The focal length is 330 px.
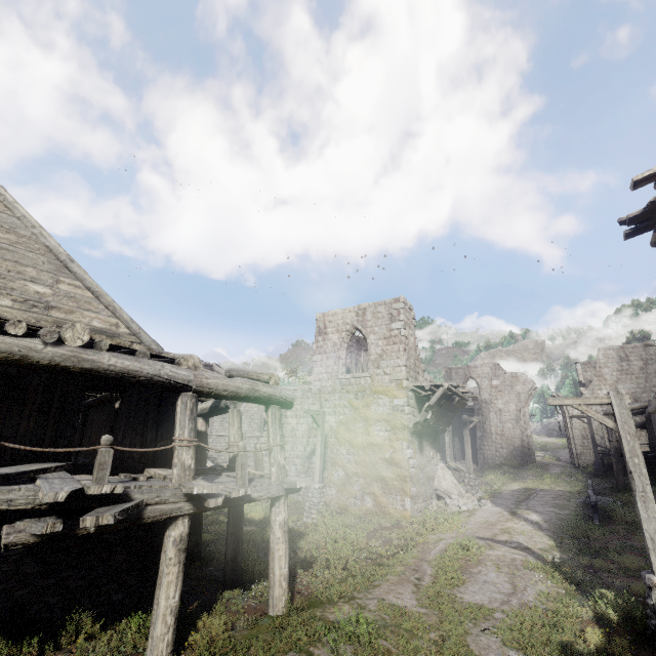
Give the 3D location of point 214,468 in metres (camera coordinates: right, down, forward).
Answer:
(-3.28, 4.08, 9.50)

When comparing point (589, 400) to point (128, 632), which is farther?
point (589, 400)

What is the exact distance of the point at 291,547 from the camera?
1230 centimetres

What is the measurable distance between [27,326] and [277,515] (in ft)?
21.0

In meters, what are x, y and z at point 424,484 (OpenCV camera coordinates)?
(5.10, 8.23, 17.27)

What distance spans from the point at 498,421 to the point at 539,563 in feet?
94.0

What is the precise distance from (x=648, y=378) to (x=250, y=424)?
3572 centimetres

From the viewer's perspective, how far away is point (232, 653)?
18.5 feet

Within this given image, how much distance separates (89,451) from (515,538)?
17.0 meters

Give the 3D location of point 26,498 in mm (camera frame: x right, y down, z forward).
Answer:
(-4411, 2494, 4793)

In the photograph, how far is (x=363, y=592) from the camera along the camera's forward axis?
7.88 m

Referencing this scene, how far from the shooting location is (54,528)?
4.71 metres

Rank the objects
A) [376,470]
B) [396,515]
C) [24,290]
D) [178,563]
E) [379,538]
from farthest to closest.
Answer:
[376,470] > [396,515] > [379,538] > [24,290] > [178,563]

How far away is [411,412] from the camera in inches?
680

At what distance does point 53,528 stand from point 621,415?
35.6 ft

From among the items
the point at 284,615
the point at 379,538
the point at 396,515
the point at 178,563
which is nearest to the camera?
the point at 178,563

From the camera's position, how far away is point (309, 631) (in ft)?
19.8

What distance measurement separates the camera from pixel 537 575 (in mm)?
9102

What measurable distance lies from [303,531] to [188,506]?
10042 millimetres

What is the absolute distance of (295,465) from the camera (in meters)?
20.6

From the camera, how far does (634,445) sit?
7066 millimetres

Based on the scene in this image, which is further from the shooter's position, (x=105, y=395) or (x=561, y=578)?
(x=105, y=395)
